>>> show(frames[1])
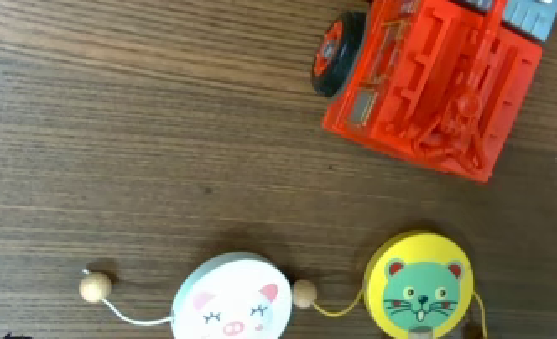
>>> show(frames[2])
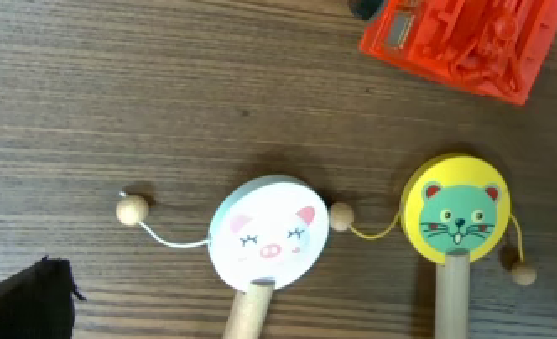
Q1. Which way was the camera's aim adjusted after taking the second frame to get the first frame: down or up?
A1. up

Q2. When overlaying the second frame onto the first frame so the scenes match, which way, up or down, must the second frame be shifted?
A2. down

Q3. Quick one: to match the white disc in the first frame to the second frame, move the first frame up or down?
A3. up

